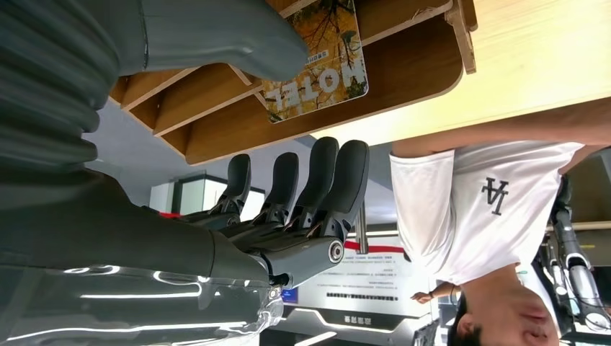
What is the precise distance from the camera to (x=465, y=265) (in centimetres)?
62.6

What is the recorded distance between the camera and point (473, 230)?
0.610 meters

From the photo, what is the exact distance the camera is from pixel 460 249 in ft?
2.029

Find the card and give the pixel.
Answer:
(318, 60)

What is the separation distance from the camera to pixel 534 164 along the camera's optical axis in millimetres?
595

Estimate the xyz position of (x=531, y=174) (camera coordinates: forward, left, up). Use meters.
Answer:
(0.596, -0.440, 0.006)

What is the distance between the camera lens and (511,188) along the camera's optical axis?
0.597m

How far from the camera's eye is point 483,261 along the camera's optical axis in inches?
24.44

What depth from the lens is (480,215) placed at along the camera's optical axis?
60.6cm

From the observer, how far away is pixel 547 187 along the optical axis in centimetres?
61.1

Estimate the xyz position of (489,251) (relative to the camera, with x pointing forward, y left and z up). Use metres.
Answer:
(0.615, -0.370, -0.148)
